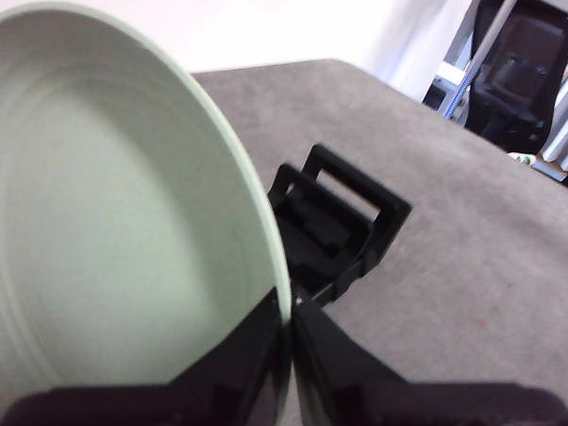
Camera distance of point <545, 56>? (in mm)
around 1629 mm
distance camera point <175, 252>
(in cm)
around 15.8 cm
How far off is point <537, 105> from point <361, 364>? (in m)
around 1.927 m
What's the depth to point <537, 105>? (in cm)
around 168.4 cm
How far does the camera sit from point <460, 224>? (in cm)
around 55.4 cm
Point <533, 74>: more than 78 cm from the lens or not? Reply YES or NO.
YES
